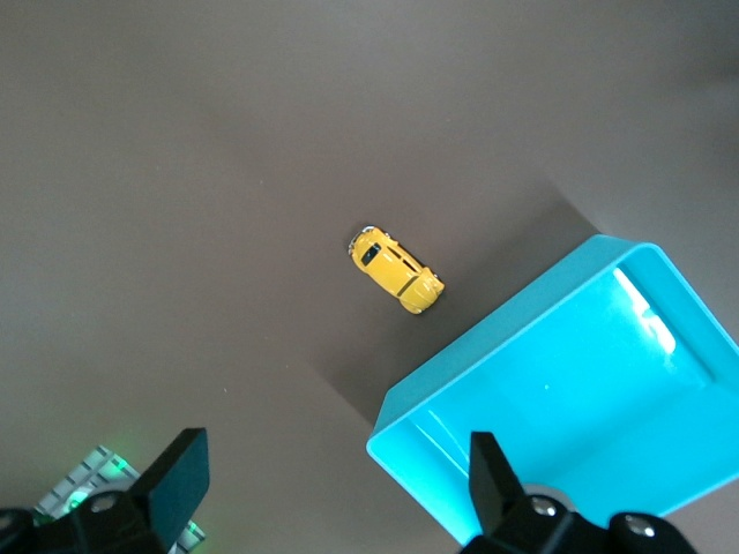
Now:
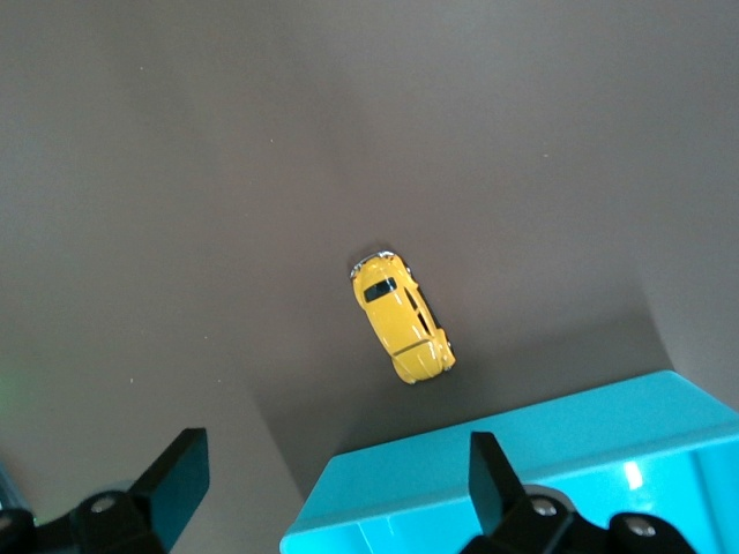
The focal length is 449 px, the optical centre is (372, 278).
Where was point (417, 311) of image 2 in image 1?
[402, 259]
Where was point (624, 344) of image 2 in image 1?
[557, 228]
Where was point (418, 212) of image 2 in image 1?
[378, 192]
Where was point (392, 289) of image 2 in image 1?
[378, 250]
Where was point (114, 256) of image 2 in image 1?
[182, 303]
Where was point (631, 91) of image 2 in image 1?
[486, 55]
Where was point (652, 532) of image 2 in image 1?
on the gripper
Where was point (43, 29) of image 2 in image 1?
[85, 166]
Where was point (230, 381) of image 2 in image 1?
[294, 363]
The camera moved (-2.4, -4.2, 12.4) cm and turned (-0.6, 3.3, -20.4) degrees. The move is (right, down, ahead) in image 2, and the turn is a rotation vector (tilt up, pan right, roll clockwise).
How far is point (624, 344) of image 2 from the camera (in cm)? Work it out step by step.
In image 1: (557, 228)
Lens distortion: small
Corrected for the turn = (557, 228) rotated by (0.6, -3.3, 20.4) degrees = (534, 286)
Shift in x = 534 - 624 = -90 px
Pixels from centre = 534 - 372 = 162 px
Depth = (focal length · move right - pixels from centre · move ahead) / shift = (449 · (-2.4) - 162 · 12.4) / (-90) = (-1077.6 - 2008.8) / (-90) = -3086.4 / (-90) = 34.3 cm
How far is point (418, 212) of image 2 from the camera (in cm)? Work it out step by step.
In image 1: (378, 192)
Lens distortion: small
Corrected for the turn = (378, 192) rotated by (0.6, -3.3, 20.4) degrees = (383, 190)
Shift in x = 383 - 418 = -35 px
Pixels from centre = 383 - 372 = 11 px
Depth = (focal length · move right - pixels from centre · move ahead) / shift = (449 · (-2.4) - 11 · 12.4) / (-35) = (-1077.6 - 136.4) / (-35) = -1214 / (-35) = 34.7 cm
